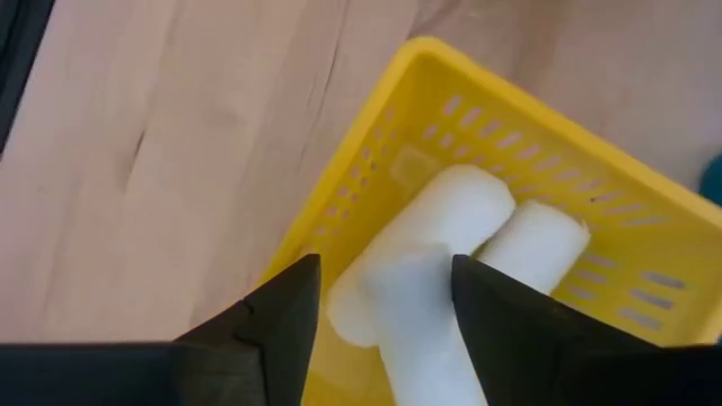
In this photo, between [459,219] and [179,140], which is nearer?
[459,219]

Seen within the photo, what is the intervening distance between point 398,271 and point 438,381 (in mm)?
37

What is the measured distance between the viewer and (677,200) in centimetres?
9.8

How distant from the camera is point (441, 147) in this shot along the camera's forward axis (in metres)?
0.141

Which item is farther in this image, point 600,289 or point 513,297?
point 600,289

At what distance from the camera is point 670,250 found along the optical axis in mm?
112

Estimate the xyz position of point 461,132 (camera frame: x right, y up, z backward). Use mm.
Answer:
(36, 25, -124)

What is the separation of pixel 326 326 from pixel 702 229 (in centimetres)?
13.1

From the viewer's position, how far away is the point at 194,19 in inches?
6.15

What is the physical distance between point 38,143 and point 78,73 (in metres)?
0.035

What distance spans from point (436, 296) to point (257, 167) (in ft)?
0.302

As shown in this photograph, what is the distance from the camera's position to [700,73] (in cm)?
15.2

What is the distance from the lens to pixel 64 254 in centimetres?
16.3

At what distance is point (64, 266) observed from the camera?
0.163 metres

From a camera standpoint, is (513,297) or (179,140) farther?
(179,140)

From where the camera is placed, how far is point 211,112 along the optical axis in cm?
15.7

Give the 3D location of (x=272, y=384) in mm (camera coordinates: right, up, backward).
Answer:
(-14, -30, -61)

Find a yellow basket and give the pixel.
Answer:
(372, 147)
